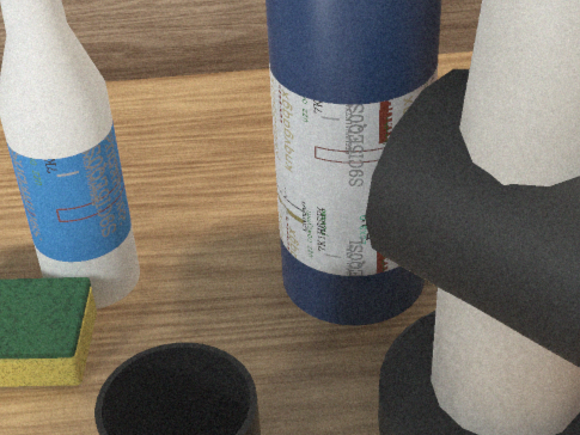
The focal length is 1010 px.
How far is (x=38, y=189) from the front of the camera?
1.817 feet

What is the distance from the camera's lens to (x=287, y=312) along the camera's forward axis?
60.4cm

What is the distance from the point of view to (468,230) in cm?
40.5

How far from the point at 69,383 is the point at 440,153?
0.871 feet

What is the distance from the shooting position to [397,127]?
42.7cm

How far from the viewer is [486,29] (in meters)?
0.385

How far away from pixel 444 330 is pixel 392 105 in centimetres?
11.4

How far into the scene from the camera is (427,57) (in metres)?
0.498

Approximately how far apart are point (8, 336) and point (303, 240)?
0.173 m

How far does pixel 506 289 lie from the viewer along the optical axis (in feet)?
1.316

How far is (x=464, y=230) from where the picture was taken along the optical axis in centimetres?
40.6

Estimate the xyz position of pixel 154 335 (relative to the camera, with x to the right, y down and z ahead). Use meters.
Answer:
(-0.080, 0.070, 0.593)

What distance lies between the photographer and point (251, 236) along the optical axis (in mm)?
659

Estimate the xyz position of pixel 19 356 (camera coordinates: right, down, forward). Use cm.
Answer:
(-14.8, 7.7, 54.8)

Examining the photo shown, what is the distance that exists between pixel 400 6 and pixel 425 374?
7.32 inches

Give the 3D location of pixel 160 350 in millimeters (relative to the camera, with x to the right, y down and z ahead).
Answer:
(-59, 61, 456)

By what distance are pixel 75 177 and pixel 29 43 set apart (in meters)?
0.080
